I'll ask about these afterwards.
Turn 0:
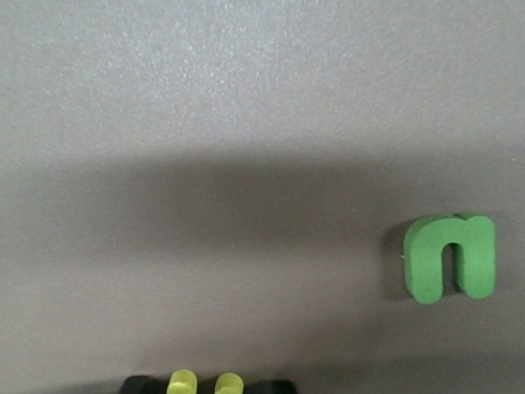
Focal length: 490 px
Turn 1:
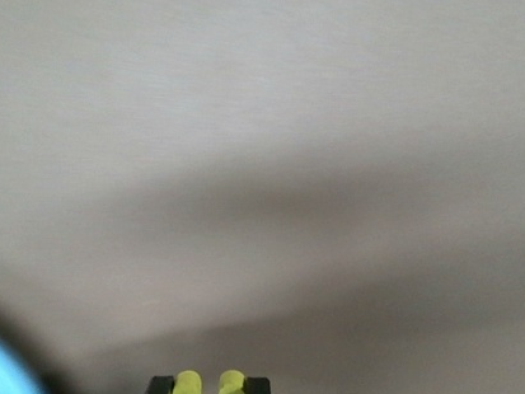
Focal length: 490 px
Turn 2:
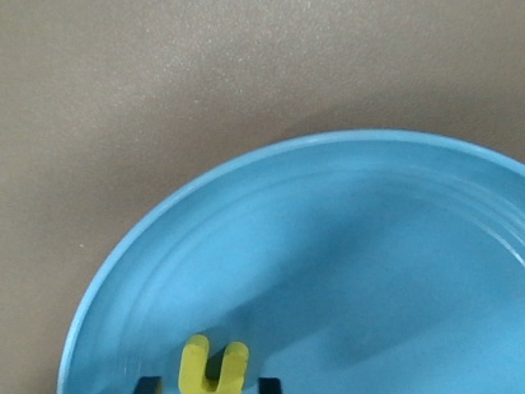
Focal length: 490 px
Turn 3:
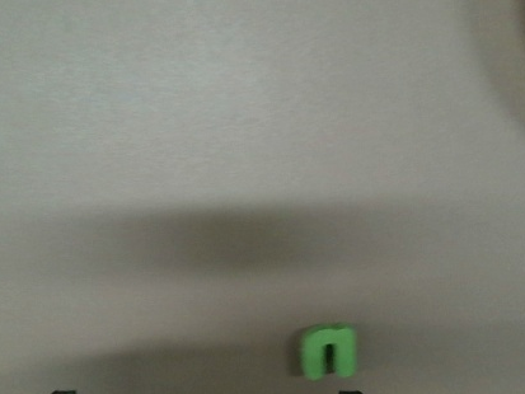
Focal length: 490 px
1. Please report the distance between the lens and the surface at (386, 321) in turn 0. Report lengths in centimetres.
That's 14.8 cm.
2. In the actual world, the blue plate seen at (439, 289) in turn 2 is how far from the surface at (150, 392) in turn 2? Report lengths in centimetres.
Close to 10.2 cm.
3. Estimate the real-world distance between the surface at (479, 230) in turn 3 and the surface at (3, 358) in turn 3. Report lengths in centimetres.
Roughly 23.0 cm.
